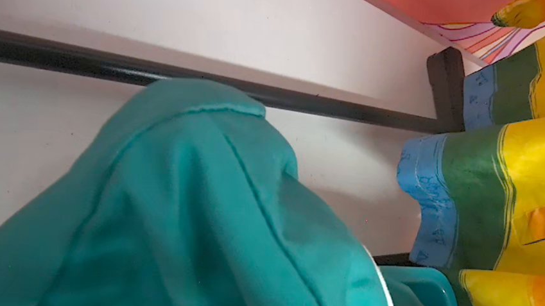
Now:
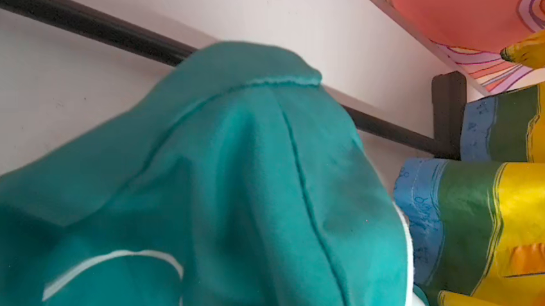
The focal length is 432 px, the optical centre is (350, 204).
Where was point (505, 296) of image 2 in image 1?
[529, 264]
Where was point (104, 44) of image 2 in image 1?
[84, 77]
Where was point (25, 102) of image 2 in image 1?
[12, 147]
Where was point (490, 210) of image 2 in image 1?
[499, 177]
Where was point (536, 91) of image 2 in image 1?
[534, 50]
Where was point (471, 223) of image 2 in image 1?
[482, 195]
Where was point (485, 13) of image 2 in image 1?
out of view
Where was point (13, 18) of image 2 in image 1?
out of view
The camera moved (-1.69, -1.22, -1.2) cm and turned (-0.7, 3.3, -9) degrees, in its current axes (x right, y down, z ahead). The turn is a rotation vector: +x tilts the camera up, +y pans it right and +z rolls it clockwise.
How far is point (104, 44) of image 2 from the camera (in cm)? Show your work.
In image 1: (84, 77)
Lens distortion: small, but non-square pixels can throw off triangulation
Estimated depth ≈ 32.3 cm
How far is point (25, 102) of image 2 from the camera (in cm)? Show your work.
In image 1: (12, 147)
Lens distortion: small, but non-square pixels can throw off triangulation
Estimated depth ≈ 28.6 cm
